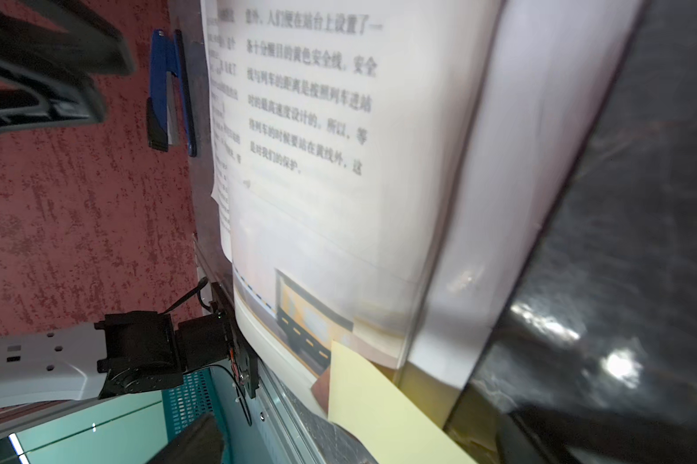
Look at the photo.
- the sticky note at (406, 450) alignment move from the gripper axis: 2.1 cm right / 3.9 cm down
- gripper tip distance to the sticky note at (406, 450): 4.9 cm
